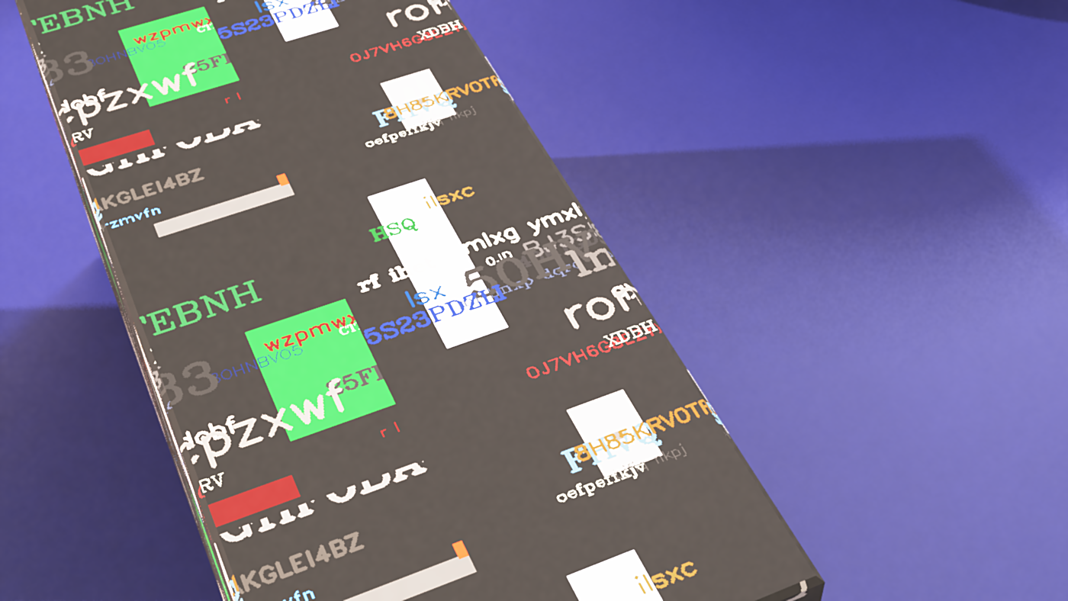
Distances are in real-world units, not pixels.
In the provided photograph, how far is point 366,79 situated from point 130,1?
0.04m

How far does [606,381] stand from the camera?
7.84 inches

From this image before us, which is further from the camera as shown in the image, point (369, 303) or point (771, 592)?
point (369, 303)

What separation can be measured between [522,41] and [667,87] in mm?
37

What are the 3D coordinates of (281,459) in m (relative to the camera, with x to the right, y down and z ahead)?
(-0.030, 0.019, 0.192)

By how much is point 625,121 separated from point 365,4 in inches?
4.72

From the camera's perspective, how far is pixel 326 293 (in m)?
0.21

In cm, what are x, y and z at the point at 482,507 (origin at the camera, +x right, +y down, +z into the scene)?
(-0.6, 2.4, 18.7)

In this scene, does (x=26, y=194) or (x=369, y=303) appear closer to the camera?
(x=369, y=303)

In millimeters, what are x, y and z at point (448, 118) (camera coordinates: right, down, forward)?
(-12, -26, 231)

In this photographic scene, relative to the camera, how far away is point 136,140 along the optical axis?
229mm

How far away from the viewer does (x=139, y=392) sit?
12.27 inches

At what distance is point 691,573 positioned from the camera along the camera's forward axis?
0.18 meters

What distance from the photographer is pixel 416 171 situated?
0.22m

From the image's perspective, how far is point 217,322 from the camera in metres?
0.21

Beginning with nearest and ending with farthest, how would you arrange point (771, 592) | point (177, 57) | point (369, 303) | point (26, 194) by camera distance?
point (771, 592)
point (369, 303)
point (177, 57)
point (26, 194)

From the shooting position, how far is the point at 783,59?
37.1 cm

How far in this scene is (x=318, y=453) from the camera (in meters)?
0.19

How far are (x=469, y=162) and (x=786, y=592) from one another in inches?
3.08

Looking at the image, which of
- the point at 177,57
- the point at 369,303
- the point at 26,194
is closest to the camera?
the point at 369,303

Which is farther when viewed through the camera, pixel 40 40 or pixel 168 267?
pixel 40 40

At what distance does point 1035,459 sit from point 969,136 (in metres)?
0.09

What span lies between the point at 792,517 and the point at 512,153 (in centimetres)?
10.0
